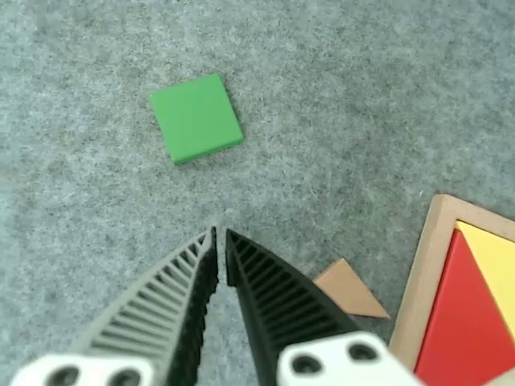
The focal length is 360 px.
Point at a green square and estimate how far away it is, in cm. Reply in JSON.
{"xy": [196, 117], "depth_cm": 17.3}
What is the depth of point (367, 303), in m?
0.167
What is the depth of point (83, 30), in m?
0.186
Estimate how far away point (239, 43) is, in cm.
18.8
